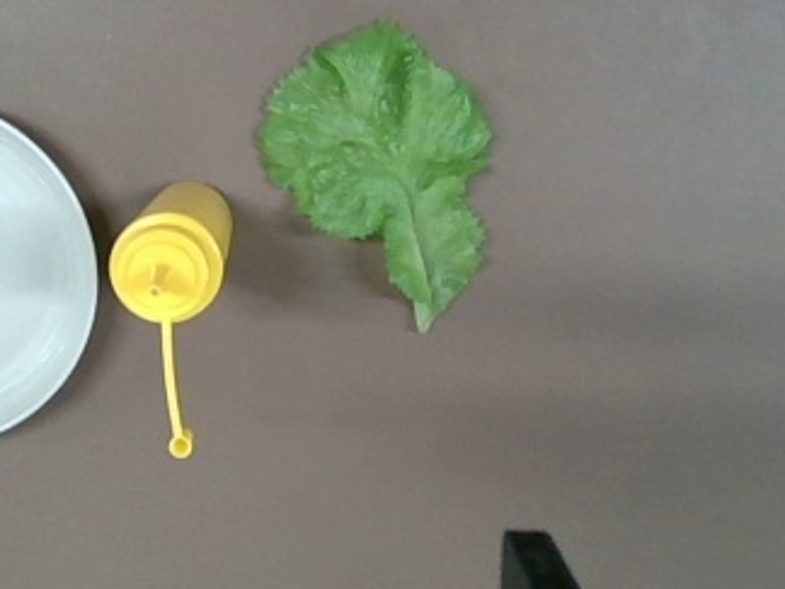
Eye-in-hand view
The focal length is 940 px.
1. If arms enter from the left and right edges of the photo and the nearer arm always does the grasp, should the right arm take the yellow squeeze bottle @ [170, 253]?
no
2. For someone standing across from the camera and looking straight back at it, is the lettuce leaf to the left or right of the yellow squeeze bottle @ [170, 253]?
left
